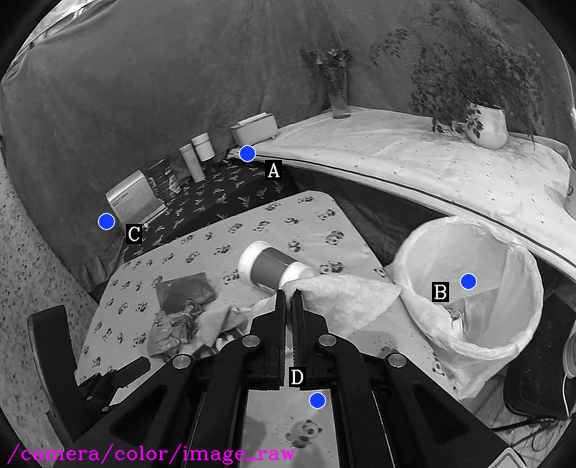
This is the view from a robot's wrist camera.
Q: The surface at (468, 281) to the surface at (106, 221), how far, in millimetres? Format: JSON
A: {"answer_mm": 1275}
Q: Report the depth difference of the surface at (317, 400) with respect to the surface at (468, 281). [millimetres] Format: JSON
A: {"answer_mm": -151}
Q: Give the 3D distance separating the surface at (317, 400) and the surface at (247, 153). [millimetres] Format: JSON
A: {"answer_mm": 893}
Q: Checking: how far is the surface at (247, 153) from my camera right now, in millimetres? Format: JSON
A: {"answer_mm": 875}
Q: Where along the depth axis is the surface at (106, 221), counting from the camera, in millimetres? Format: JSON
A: {"answer_mm": 755}
